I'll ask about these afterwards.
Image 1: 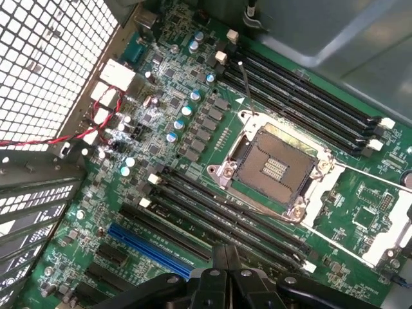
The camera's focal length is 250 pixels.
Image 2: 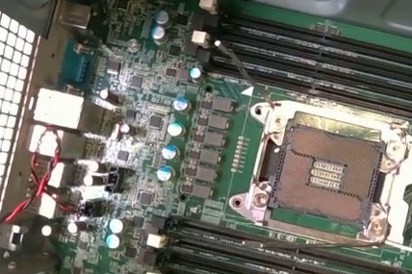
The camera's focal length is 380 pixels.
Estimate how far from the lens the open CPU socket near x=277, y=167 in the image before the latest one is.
About 22.6cm.
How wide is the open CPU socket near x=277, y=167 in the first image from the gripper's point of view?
About 8.6cm.
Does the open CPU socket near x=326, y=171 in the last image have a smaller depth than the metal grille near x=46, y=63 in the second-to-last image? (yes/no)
No.
